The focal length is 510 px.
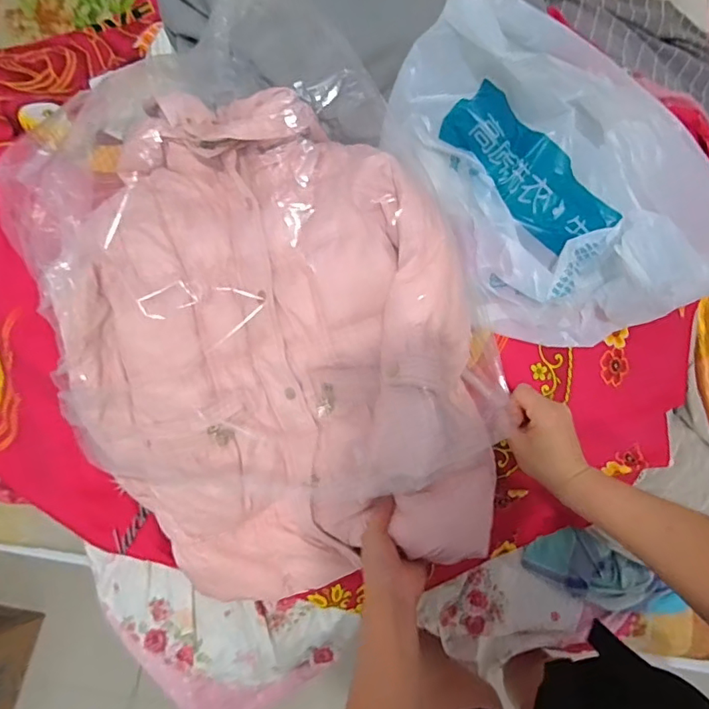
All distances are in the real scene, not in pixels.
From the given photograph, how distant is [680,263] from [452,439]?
349mm

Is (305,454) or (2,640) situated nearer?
(305,454)

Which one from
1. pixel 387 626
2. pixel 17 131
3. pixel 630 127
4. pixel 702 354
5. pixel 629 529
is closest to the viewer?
pixel 629 529

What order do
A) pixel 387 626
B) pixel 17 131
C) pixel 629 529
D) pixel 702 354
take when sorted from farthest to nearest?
pixel 702 354 → pixel 17 131 → pixel 387 626 → pixel 629 529

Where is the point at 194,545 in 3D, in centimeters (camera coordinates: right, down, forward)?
(-20.0, 24.5, 69.2)

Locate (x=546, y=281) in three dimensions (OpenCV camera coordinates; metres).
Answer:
(0.240, -0.091, 0.613)

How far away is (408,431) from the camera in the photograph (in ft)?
1.694

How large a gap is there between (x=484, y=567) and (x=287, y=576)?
0.386 m

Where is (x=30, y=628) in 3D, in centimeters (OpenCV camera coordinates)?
(-82.5, 70.6, 144.9)

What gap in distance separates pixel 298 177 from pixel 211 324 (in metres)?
0.208

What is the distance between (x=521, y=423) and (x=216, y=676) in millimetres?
648

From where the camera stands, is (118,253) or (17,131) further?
(17,131)

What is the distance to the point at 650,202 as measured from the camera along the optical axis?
645 millimetres

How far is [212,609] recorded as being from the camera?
2.611 feet

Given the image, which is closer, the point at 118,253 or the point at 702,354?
the point at 118,253

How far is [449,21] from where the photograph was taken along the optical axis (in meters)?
0.575

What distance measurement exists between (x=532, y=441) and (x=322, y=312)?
285mm

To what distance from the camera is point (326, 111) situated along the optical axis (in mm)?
715

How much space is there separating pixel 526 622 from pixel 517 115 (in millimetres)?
836

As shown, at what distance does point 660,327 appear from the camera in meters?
0.748

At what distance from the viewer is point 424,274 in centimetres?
53.9

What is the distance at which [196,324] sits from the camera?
0.653m

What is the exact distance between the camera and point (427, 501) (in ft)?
1.916
